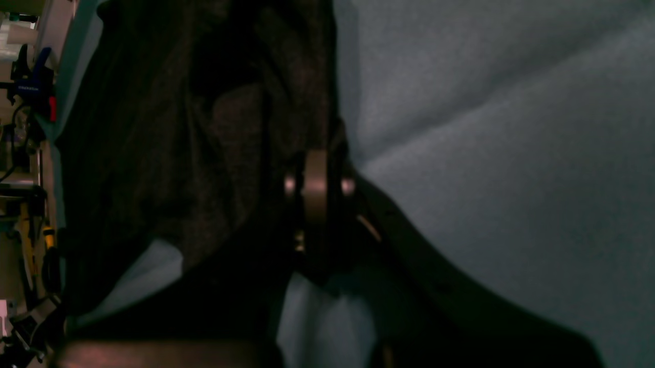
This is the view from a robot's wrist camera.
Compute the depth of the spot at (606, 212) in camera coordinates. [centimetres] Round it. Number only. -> 7
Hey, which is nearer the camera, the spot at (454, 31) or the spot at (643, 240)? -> spot at (643, 240)
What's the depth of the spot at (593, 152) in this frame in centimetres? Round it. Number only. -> 7
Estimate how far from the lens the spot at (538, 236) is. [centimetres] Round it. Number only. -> 8
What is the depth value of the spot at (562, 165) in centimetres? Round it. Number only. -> 8
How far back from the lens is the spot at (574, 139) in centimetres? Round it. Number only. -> 8
